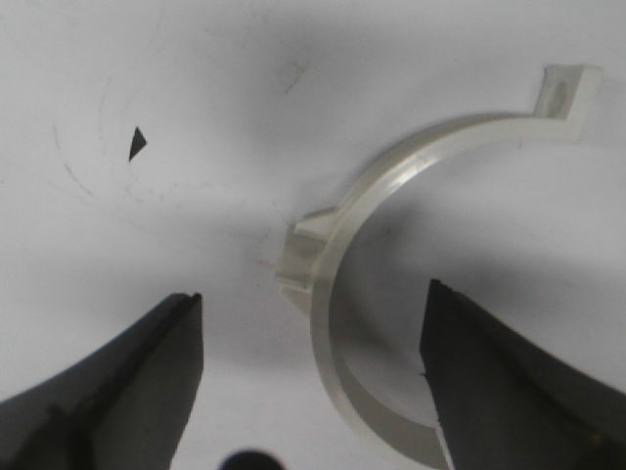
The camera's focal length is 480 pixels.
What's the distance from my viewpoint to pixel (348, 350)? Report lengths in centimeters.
17.1 centimeters
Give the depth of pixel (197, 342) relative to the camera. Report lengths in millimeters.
118 millimeters
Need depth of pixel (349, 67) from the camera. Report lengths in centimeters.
14.9 centimeters
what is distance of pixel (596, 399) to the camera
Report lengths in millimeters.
72 millimeters
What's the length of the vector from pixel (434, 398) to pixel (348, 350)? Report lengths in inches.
2.1 inches
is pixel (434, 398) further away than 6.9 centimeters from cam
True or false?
true
